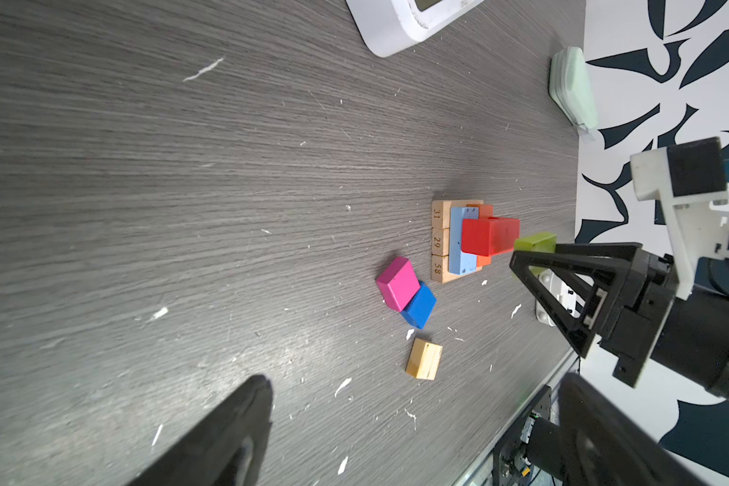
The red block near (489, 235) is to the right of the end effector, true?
Yes.
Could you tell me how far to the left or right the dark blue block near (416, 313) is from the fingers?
Looks like 0.9 cm to the right.
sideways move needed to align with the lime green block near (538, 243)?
Maybe 10.6 cm to the right.
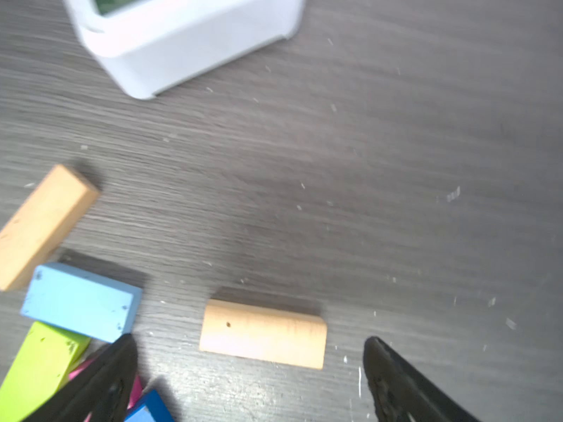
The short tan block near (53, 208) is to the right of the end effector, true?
No.
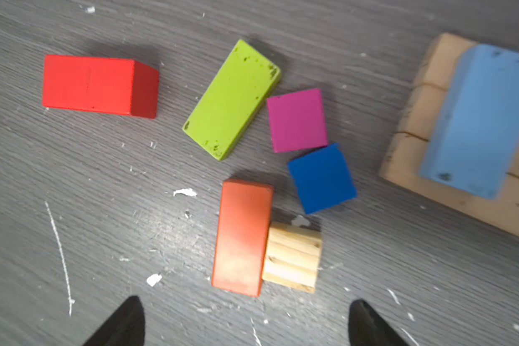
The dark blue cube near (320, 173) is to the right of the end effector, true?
Yes.
